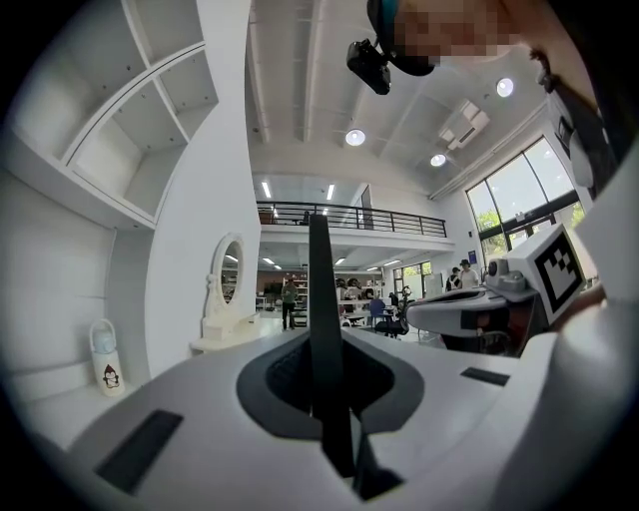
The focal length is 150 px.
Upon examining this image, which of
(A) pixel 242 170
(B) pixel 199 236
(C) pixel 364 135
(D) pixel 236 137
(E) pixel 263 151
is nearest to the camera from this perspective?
(B) pixel 199 236

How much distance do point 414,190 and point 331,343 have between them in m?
6.452

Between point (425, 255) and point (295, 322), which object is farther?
point (425, 255)

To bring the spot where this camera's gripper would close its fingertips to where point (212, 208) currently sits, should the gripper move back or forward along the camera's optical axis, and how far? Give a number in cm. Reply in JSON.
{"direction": "forward", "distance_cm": 78.0}

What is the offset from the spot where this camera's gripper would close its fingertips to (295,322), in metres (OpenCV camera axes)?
(-0.761, 1.778, 3.771)

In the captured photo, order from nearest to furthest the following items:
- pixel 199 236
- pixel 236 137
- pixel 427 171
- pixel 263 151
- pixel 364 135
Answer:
pixel 199 236 < pixel 236 137 < pixel 364 135 < pixel 263 151 < pixel 427 171

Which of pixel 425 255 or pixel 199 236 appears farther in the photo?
pixel 425 255

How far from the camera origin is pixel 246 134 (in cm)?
120.6

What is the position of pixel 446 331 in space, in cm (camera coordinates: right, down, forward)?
(11.8, 7.2, 11.1)

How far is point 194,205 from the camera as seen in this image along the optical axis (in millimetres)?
696

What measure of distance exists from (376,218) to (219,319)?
4.693 meters

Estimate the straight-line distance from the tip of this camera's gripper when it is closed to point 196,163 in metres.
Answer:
1.070

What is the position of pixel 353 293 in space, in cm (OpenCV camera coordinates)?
(90.1, 109.8, 422.5)

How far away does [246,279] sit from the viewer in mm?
1555

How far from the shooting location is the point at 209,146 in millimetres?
702

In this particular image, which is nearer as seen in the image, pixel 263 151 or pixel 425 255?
pixel 263 151

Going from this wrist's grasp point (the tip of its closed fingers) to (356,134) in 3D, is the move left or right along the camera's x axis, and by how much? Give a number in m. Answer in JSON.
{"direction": "right", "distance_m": 0.856}

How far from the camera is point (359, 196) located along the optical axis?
544.8 centimetres

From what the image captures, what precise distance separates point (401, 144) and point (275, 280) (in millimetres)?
7125

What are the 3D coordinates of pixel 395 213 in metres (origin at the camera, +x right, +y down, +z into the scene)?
(2.395, -1.407, 4.561)

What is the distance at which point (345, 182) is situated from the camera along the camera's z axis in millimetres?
4882

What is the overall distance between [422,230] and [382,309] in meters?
3.166

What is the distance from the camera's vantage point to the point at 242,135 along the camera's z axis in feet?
3.677

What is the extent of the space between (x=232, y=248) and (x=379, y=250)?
412.1 centimetres

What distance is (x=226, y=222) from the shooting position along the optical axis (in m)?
1.122

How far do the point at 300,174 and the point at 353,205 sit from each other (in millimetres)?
2455

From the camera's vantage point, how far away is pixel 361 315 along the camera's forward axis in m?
4.120
